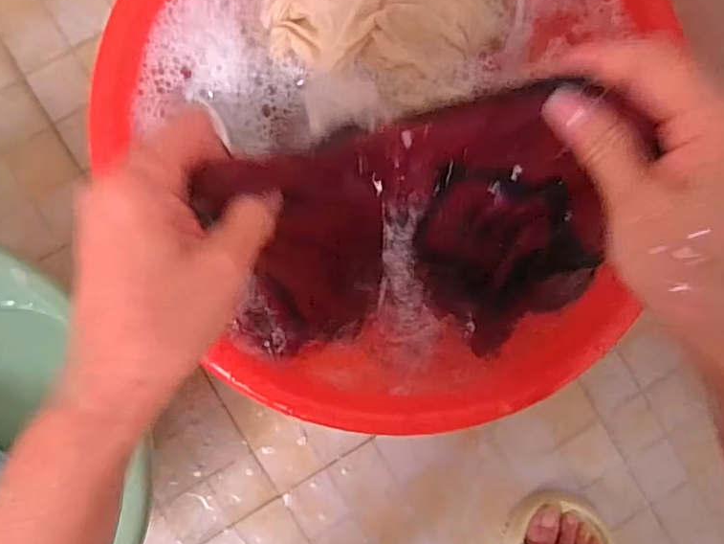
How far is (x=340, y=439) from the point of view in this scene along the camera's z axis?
1.765 ft

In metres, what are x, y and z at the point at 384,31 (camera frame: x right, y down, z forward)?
(0.016, -0.164, 0.395)

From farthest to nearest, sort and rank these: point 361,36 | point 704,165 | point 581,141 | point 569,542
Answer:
point 569,542 → point 361,36 → point 581,141 → point 704,165

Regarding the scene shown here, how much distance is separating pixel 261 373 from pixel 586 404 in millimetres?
328

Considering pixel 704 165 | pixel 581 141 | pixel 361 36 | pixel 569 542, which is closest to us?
pixel 704 165

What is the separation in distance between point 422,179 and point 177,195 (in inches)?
4.81

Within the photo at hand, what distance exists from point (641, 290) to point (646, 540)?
1.483 ft

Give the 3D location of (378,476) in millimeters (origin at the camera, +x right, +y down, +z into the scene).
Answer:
(16, 196, 538)

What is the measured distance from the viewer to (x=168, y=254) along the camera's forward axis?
210mm

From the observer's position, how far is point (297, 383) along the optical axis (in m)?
0.403

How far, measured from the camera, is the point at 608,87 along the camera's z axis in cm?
21.1

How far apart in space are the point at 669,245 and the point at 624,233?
0.017 m

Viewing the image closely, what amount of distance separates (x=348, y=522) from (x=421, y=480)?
0.080 metres

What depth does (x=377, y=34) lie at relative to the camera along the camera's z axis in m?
0.392

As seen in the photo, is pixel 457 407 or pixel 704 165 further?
pixel 457 407

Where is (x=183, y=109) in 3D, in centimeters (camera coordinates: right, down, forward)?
(-13.0, -11.7, 42.4)

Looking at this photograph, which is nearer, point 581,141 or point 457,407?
point 581,141

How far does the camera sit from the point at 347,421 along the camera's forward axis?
0.402 metres

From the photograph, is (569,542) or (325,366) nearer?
(325,366)

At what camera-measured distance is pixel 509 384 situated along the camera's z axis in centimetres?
40.9

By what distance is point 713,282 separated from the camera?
0.657 feet

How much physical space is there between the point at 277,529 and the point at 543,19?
0.495m

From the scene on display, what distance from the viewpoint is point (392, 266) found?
332mm
